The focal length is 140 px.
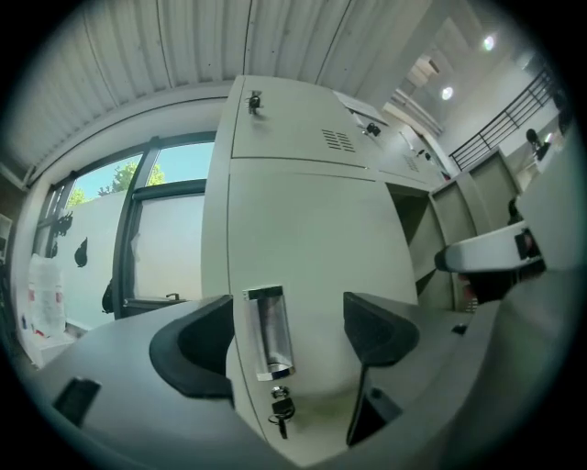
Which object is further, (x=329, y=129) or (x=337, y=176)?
(x=329, y=129)

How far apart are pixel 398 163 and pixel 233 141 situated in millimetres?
407

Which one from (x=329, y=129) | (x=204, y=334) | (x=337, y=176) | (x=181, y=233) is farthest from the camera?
(x=181, y=233)

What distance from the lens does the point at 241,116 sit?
0.220 meters

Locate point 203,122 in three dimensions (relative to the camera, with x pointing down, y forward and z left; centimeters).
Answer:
(-101.2, 94.4, 82.8)

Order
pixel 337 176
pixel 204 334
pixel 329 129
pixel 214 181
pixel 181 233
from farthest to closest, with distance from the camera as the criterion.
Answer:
pixel 181 233
pixel 329 129
pixel 337 176
pixel 214 181
pixel 204 334

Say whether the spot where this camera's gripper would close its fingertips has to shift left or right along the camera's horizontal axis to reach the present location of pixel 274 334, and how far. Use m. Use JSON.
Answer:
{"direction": "left", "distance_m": 0.028}

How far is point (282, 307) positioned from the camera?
0.461 ft

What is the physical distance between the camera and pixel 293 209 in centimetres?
18.0

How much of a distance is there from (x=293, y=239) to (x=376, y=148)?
1.112 ft

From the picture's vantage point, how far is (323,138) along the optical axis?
0.248 m

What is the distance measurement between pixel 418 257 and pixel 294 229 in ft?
1.637

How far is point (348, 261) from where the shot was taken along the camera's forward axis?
17.6 centimetres

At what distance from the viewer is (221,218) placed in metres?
0.154

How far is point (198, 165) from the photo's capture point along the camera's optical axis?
0.980 metres

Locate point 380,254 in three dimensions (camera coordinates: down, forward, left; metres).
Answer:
(0.035, 0.190, -0.134)

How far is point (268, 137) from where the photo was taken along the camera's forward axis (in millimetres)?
214

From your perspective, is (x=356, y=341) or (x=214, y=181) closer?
(x=356, y=341)

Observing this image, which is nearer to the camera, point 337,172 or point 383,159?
point 337,172

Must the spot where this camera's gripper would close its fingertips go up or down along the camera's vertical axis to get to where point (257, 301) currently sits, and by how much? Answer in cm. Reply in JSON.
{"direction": "down", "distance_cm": 2.2}

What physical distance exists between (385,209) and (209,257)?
0.285m

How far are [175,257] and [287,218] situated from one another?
3.134 feet

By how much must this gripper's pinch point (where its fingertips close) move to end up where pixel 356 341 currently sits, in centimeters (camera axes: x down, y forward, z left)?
(1.0, -4.6, -2.9)

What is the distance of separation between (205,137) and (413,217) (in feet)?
5.478

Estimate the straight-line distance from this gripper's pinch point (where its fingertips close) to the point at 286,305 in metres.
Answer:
0.046

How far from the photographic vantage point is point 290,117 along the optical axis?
0.815ft

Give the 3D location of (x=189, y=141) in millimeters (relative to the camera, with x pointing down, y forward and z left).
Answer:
(-871, 1009, 998)
